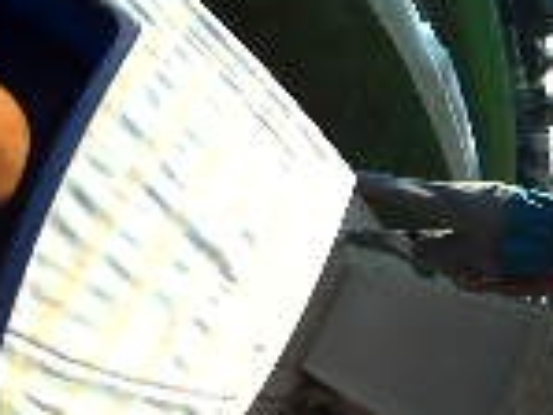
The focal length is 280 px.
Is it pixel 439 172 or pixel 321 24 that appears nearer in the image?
pixel 321 24

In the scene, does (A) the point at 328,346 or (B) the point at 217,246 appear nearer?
(B) the point at 217,246

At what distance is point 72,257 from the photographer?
215 mm

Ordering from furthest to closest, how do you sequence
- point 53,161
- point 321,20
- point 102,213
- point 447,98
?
point 447,98, point 321,20, point 102,213, point 53,161

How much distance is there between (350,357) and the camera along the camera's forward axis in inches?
66.37

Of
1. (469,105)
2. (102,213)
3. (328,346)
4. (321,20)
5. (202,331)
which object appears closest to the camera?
(102,213)

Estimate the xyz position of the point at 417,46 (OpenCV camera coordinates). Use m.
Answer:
(1.558, -1.561, 2.500)

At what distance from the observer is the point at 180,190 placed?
28.2 centimetres

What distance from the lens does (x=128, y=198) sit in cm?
24.4

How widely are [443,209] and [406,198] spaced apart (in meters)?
0.200

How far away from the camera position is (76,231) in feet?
0.703

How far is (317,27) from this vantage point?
5.078ft

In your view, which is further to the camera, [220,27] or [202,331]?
[202,331]

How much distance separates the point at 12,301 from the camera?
0.116m

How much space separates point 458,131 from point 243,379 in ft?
13.691

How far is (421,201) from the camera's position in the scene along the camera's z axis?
1337 mm

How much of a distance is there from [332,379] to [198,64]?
1922 mm

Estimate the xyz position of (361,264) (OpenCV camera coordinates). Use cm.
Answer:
(62.0, 42.5, 206.6)

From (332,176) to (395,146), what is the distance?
2.275 metres

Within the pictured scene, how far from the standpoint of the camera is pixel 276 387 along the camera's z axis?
1734 millimetres

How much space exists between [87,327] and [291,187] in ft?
0.996

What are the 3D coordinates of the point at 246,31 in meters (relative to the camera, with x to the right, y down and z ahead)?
(-0.129, -0.940, 1.312)

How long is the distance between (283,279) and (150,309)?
7.82 inches
